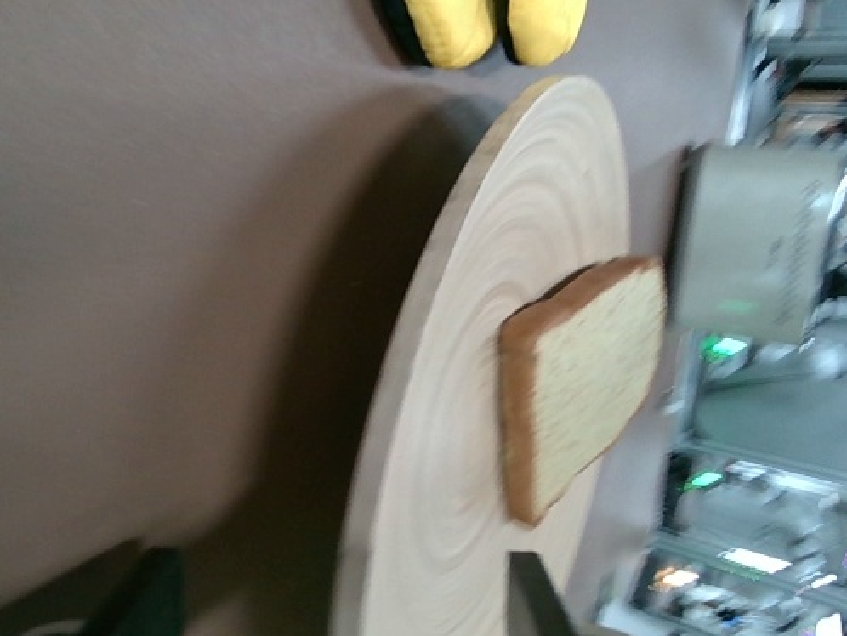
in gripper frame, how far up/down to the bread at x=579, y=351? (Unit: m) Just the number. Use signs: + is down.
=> -0.04
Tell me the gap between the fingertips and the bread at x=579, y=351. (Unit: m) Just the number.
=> 0.16
